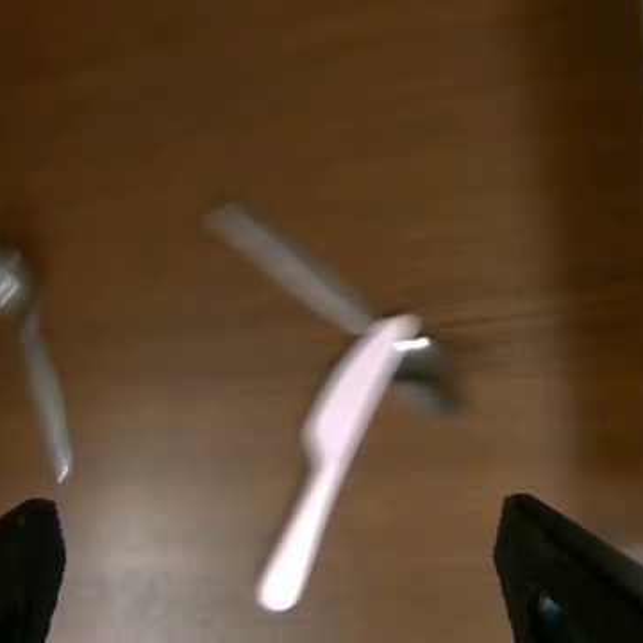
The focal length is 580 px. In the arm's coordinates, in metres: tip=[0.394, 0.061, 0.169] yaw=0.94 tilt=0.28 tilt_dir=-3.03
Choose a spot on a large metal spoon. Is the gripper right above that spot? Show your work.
Large metal spoon: pixel (304, 275)
Going straight down, the gripper lands at: (357, 302)
Offset right in the picture ≈ -0.025 m
Offset up in the picture ≈ 0.012 m
Picture right, in the arm's axes = (cos(yaw), sin(yaw)) = (cos(0.94), sin(0.94)) = (0.590, 0.808)
Picture up, in the arm's axes = (-sin(yaw), cos(yaw)) = (-0.808, 0.590)
Move = offset right × picture right + offset up × picture up = -0.025 × (0.590, 0.808) + 0.012 × (-0.808, 0.590) = (-0.024, -0.013) m
Goal = tip + move = (0.394, 0.061) + (-0.024, -0.013) = (0.370, 0.048) m
Distance to move = √((-0.024)² + (-0.013)²) = 0.027 m
Lined up (within 0.02 m)? 0.027 ≥ 0.02, so no
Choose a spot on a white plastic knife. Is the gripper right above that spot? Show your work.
White plastic knife: pixel (347, 400)
Going straight down, the gripper lands at: (357, 302)
Offset right in the picture ≈ -0.003 m
Offset up in the picture ≈ -0.048 m
Picture right, in the arm's axes = (cos(yaw), sin(yaw)) = (cos(0.94), sin(0.94)) = (0.590, 0.808)
Picture up, in the arm's axes = (-sin(yaw), cos(yaw)) = (-0.808, 0.590)
Move = offset right × picture right + offset up × picture up = -0.003 × (0.590, 0.808) + (-0.048) × (-0.808, 0.590) = (0.037, -0.031) m
Goal = tip + move = (0.394, 0.061) + (0.037, -0.031) = (0.431, 0.030) m
Distance to move = √(0.037² + (-0.031)²) = 0.048 m
Lined up (within 0.02 m)? 0.048 ≥ 0.02, so no
